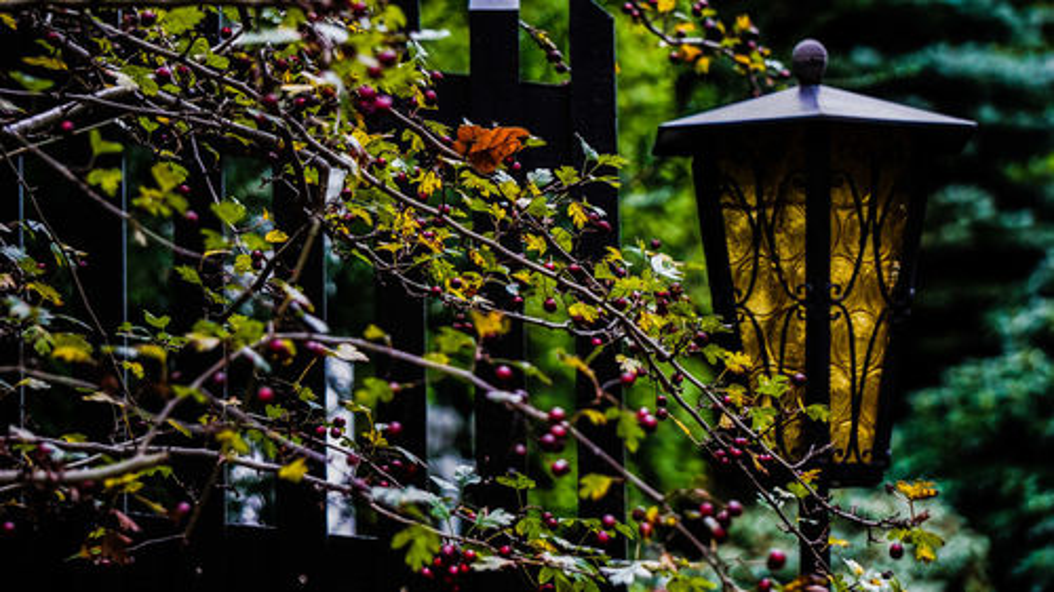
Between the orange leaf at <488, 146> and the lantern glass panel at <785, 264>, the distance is 0.3 m.
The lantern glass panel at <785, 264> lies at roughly 1.3 m from the camera.
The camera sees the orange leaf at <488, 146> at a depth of 1.2 m.
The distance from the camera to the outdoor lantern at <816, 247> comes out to 1.3 m.
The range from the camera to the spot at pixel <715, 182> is 1.4 m.
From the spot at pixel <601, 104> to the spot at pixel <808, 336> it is 0.3 m.
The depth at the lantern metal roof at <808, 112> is 1.3 m.
